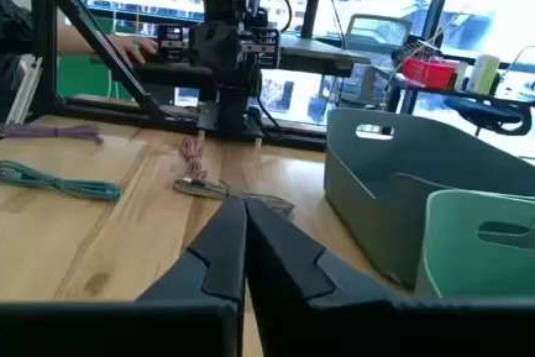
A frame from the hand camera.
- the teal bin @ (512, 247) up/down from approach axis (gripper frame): Down 0.144 m.
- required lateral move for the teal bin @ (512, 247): Right.
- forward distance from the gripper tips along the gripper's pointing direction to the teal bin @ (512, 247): 0.188 m.
